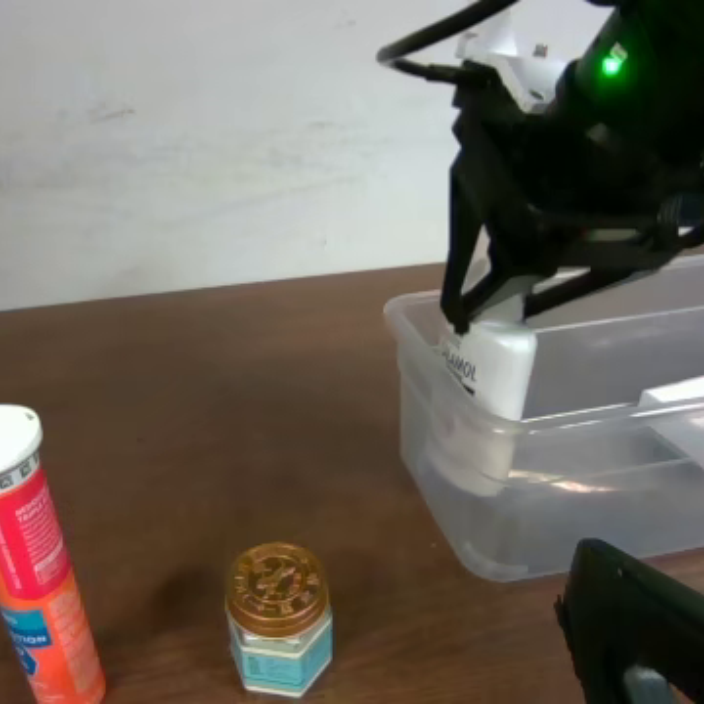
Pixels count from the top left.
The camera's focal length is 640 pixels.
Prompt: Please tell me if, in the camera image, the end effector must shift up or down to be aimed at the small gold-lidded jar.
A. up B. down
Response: B

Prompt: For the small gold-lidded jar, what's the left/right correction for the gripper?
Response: right by 0.2 inches

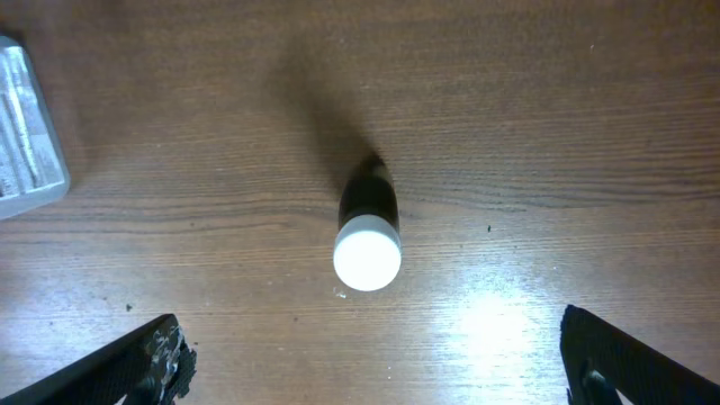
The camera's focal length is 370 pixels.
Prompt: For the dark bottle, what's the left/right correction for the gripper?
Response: right by 0.2 inches

